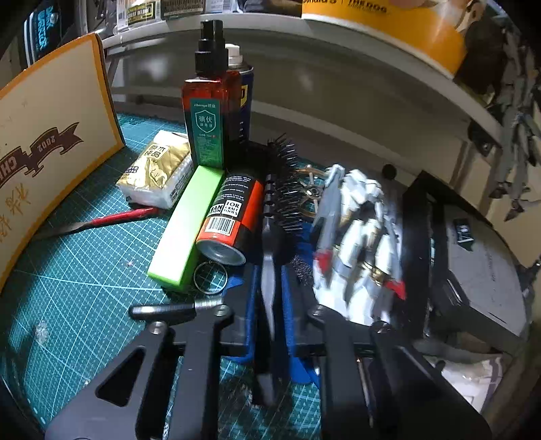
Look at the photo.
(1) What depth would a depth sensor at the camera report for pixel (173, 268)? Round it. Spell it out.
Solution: Eleven centimetres.
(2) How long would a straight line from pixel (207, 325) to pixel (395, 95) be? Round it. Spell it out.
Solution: Twenty-eight centimetres.
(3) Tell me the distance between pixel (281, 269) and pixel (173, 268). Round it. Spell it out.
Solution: Six centimetres.
